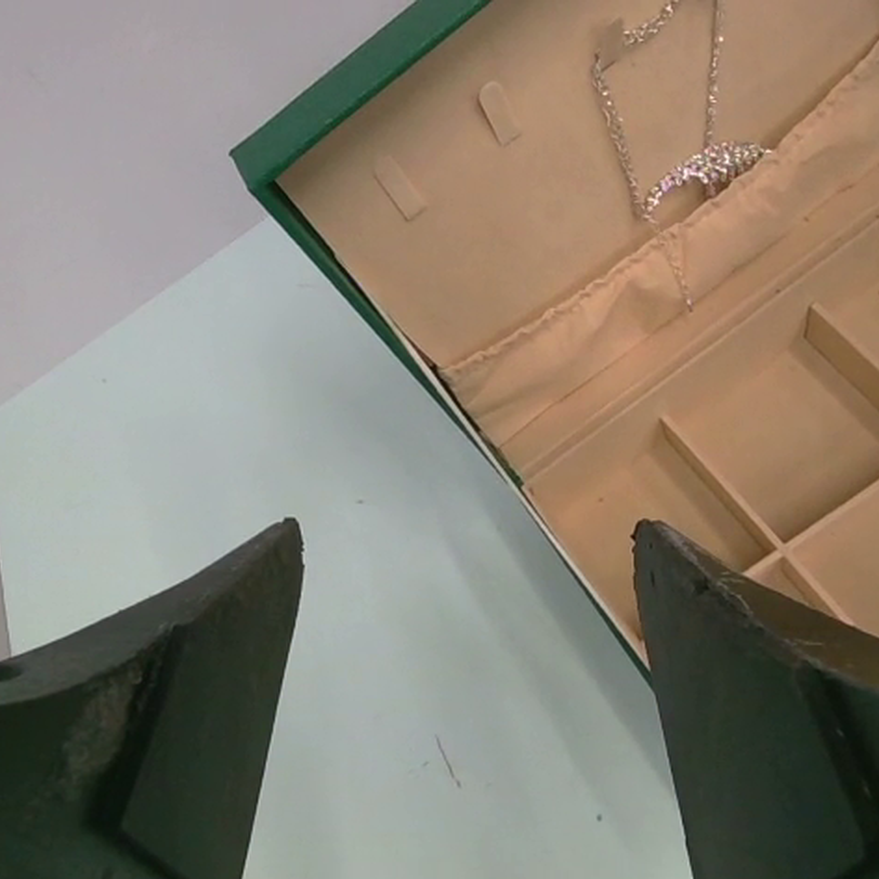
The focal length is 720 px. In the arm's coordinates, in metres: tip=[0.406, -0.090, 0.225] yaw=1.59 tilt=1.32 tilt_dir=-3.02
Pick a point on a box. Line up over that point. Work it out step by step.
Box: at (770, 367)
Where the gripper would land: (634, 658)
Gap right in the picture ≈ 0.079 m
Gap up in the picture ≈ 0.133 m
Picture right, in the arm's axes = (cos(yaw), sin(yaw)) = (cos(1.59), sin(1.59)) = (-0.019, 1.000)
Picture up, in the arm's axes = (-sin(yaw), cos(yaw)) = (-1.000, -0.019)
Move = gap right × picture right + gap up × picture up = 0.079 × (-0.019, 1.000) + 0.133 × (-1.000, -0.019) = (-0.135, 0.076) m
Goal = tip + move = (0.406, -0.090) + (-0.135, 0.076) = (0.271, -0.014) m
Distance to move = √((-0.135)² + 0.076²) = 0.155 m
Lined up before the move (within 0.02 m)? 0.155 ≥ 0.02, so no
